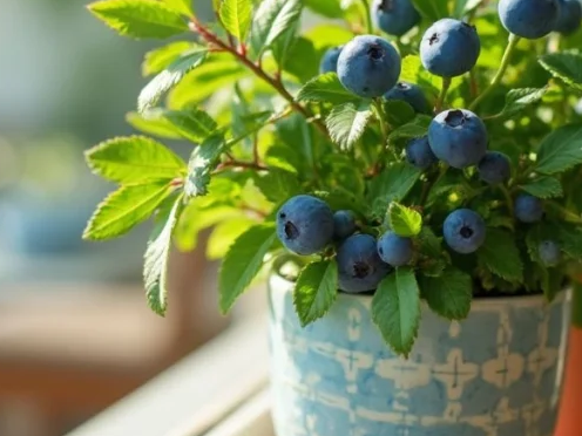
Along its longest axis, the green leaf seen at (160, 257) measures 34 mm.
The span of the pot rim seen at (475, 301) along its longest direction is 92 mm.
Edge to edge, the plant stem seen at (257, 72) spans 3 mm.
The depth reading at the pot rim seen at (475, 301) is 618 mm.
